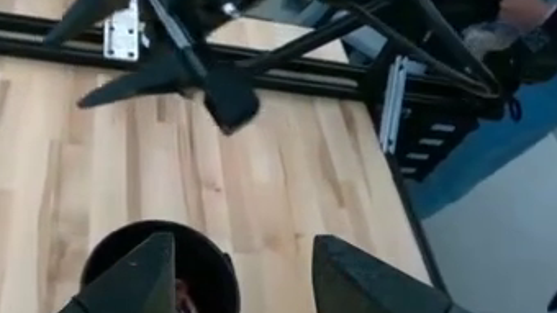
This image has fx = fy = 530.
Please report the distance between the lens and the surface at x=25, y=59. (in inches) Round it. 28
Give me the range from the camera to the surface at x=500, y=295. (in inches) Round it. 78
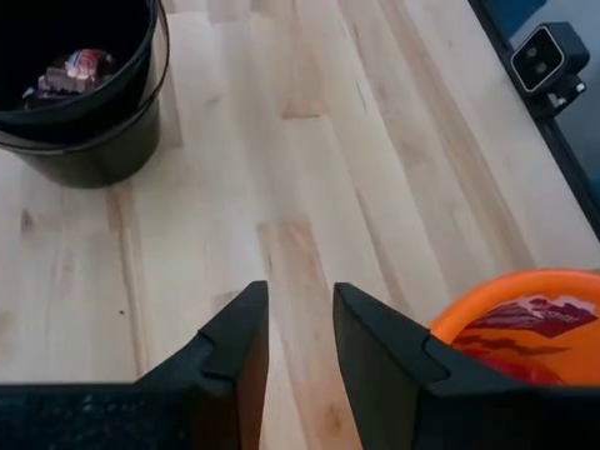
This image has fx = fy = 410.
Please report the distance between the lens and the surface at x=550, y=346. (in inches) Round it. 9
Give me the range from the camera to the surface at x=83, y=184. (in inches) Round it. 12
